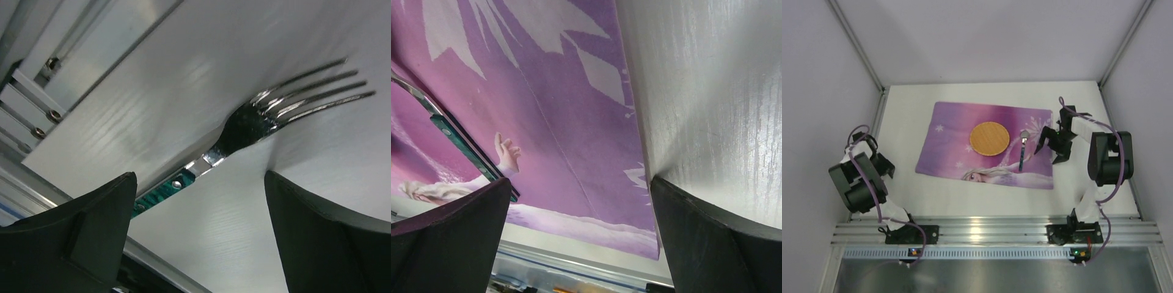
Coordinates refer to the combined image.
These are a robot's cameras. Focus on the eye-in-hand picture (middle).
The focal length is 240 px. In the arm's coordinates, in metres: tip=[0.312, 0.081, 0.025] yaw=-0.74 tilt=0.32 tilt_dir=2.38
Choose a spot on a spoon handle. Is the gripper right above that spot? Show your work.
Spoon handle: pixel (452, 131)
Spot straight below the gripper: (585, 169)
Error right in the image ≈ -0.095 m
Error up in the image ≈ 0.008 m
Image right, in the arm's axes = (cos(yaw), sin(yaw)) = (cos(-0.74), sin(-0.74)) = (0.738, -0.674)
Image up, in the arm's axes = (-sin(yaw), cos(yaw)) = (0.674, 0.738)
Move = error right × image right + error up × image up = -0.095 × (0.738, -0.674) + 0.008 × (0.674, 0.738) = (-0.065, 0.070) m
New position = tip + move = (0.312, 0.081) + (-0.065, 0.070) = (0.247, 0.151) m
Length of the move = √((-0.065)² + 0.070²) = 0.096 m
Lined up (within 0.02 m)? 0.096 ≥ 0.02, so no
